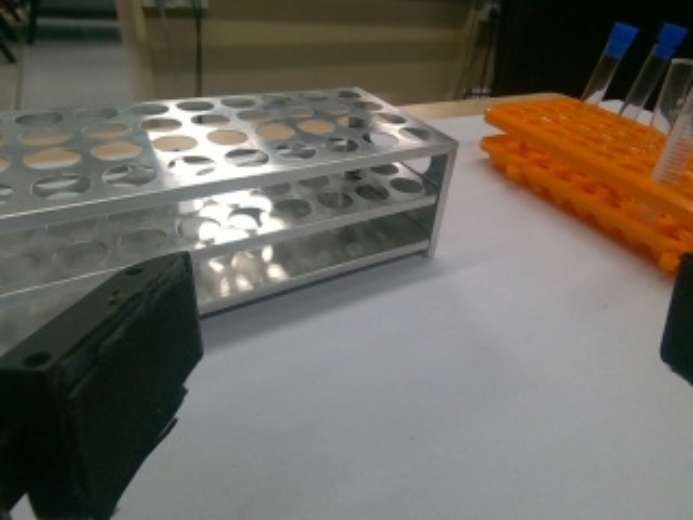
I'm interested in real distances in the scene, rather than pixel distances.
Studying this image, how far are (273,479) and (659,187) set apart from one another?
28.0 centimetres

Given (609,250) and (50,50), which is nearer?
(609,250)

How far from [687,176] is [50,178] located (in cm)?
36.8

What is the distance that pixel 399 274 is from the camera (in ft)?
0.89

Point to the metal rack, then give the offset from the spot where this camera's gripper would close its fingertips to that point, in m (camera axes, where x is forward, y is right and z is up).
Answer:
(182, 163), offset (0.088, -0.085, 0.042)

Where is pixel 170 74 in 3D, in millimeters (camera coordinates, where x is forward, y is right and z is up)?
(1457, -529, 560)

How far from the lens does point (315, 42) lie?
1608 millimetres

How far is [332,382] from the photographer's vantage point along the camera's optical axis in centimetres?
20.2

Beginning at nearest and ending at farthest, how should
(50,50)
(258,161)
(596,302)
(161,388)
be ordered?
(161,388) → (258,161) → (596,302) → (50,50)

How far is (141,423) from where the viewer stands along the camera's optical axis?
7.2 centimetres

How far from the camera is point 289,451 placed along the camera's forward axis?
0.574ft

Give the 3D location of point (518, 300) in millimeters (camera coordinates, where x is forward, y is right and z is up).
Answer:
(259, 98, -23)

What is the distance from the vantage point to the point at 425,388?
0.666 ft

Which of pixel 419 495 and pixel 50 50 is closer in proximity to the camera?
pixel 419 495

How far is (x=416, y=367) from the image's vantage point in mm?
213

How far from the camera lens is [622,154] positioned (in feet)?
1.10

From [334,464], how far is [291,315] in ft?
0.27
